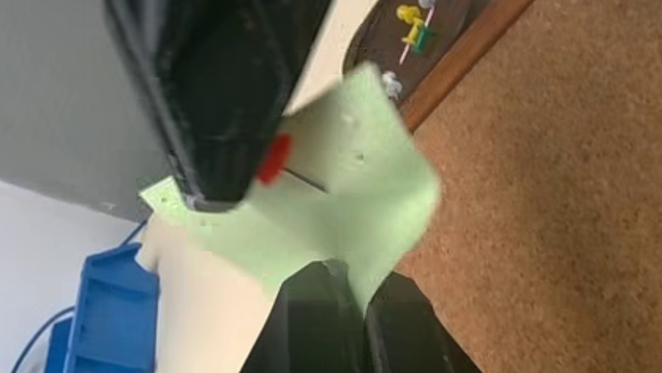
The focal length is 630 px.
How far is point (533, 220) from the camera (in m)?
0.192
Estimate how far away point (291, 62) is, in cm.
7.1
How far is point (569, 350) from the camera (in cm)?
16.7
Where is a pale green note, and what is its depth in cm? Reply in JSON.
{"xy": [356, 147], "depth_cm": 8.7}
